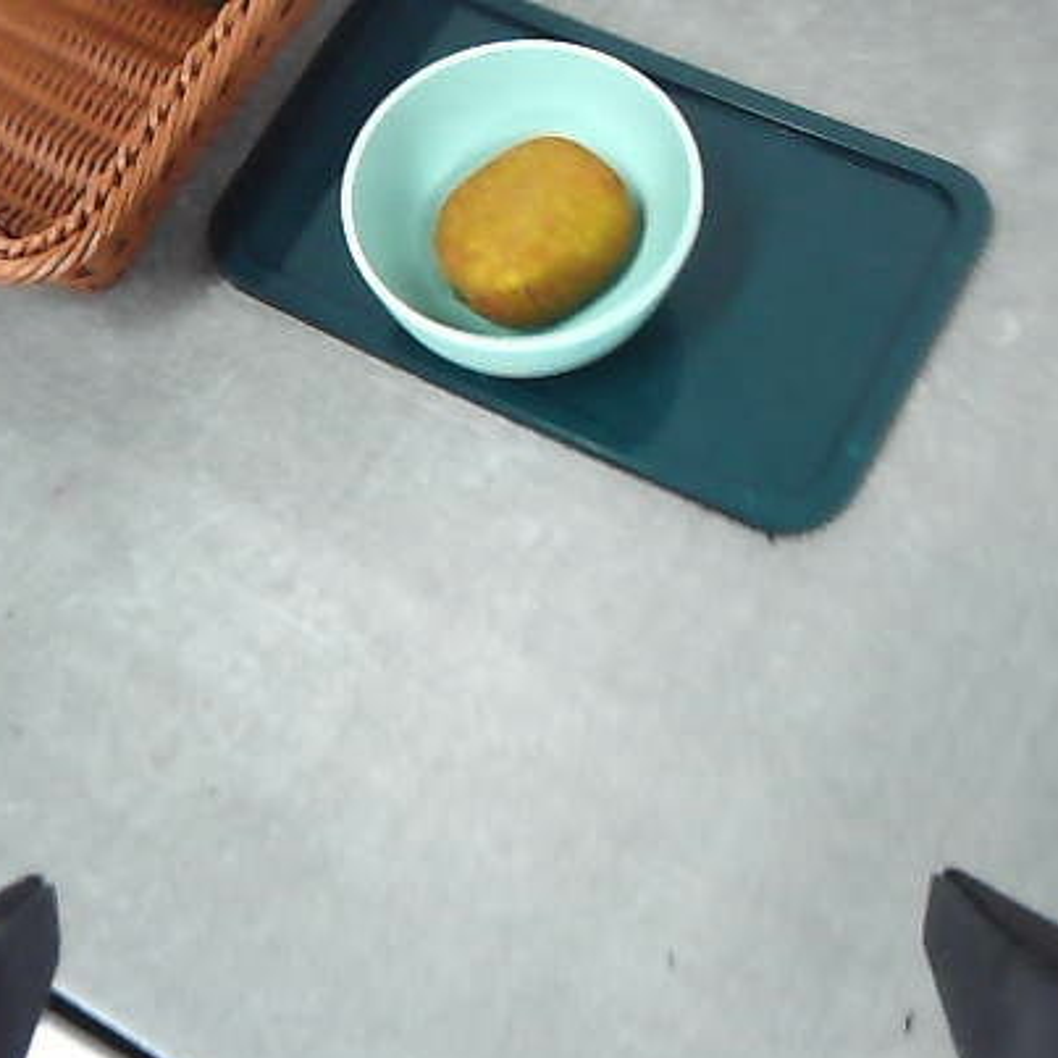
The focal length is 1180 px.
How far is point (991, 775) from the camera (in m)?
0.389
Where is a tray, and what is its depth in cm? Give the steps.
Pixel: (815, 342)
Edge pixels: (289, 92), (916, 375)
Size in pixels = √((916 − 289)² + (375 − 92)²) = 688 px
Actual size ≈ 26.9 cm
Distance = focal length × actual size ÷ size in pixels = 1180 × 26.9 ÷ 688 = 46.1 cm
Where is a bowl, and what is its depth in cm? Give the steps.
Pixel: (400, 234)
Edge pixels: (425, 344), (616, 58)
Size in pixels = √((616 − 425)² + (344 − 58)²) = 344 px
Actual size ≈ 12.2 cm
Distance = focal length × actual size ÷ size in pixels = 1180 × 12.2 ÷ 344 = 41.8 cm
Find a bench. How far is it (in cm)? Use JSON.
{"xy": [416, 765], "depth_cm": 40.4}
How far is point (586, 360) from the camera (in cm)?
43.8
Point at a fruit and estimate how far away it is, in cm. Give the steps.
Pixel: (539, 229)
Edge pixels: (459, 300), (610, 168)
Size in pixels = √((610 − 459)² + (300 − 168)²) = 201 px
Actual size ≈ 6.9 cm
Distance = focal length × actual size ÷ size in pixels = 1180 × 6.9 ÷ 201 = 40.5 cm
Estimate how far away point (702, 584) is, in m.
0.415
